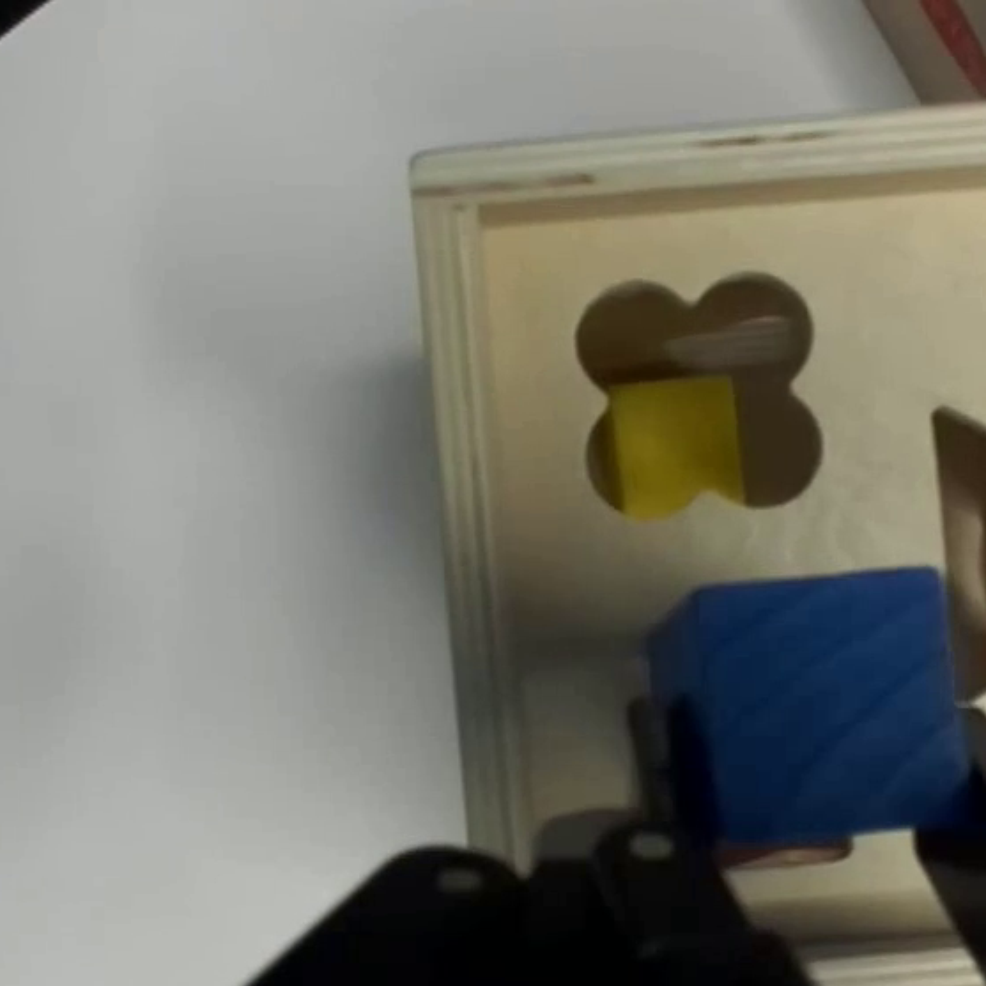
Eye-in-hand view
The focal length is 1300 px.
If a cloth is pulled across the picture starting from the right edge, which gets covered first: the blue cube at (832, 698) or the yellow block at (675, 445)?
The blue cube.
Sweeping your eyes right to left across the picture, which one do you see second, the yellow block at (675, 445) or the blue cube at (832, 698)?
The yellow block.
